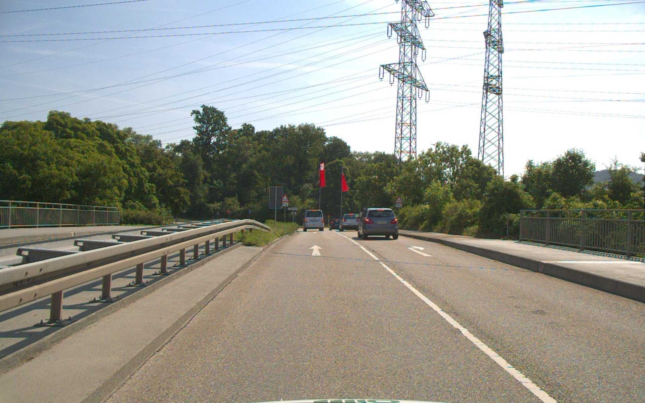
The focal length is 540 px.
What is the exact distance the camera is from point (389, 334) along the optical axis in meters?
6.53

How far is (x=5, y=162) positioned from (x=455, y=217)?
25.2 meters

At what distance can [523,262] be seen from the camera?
550 inches

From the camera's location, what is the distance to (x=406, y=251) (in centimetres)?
1922

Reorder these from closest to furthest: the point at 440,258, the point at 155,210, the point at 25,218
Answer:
the point at 440,258 → the point at 25,218 → the point at 155,210

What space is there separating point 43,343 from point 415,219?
130 ft

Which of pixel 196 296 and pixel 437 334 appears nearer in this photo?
pixel 437 334

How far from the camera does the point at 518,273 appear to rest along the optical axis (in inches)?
498

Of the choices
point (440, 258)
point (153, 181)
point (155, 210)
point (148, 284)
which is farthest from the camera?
point (153, 181)

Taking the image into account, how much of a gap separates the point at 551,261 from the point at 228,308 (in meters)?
8.44

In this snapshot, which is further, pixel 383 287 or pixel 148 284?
pixel 383 287

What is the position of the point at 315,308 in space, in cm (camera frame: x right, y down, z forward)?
(-19, 157, 813)

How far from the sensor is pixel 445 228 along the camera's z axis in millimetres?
34566

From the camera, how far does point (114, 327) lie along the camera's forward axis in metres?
5.94

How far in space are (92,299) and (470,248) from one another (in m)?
14.1

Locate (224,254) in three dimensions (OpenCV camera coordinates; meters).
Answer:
(-2.81, 1.47, 14.81)

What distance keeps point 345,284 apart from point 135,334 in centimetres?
558

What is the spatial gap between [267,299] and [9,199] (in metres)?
25.4

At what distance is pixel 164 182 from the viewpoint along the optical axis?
69.7 metres

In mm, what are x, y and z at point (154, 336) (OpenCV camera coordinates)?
(-1814, 1372, 5665)

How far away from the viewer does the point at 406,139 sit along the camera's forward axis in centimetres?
7614

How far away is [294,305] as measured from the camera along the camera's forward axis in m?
8.33

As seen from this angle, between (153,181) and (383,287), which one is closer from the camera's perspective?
(383,287)
